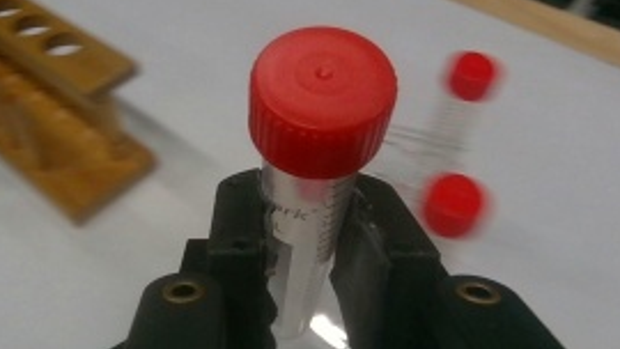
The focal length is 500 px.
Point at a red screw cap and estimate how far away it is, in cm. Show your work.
Position in the image: (453, 205)
Edge pixels: (444, 234), (463, 175)
Apparent span = √((463 - 444)² + (234 - 175)²) = 62 px
Real span ≈ 2.1 cm
Depth = focal length × real span / apparent span = 500 × 2.1 / 62 = 16.9 cm
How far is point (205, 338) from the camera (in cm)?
6.1
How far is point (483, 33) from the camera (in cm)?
44.7
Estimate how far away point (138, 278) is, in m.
0.282
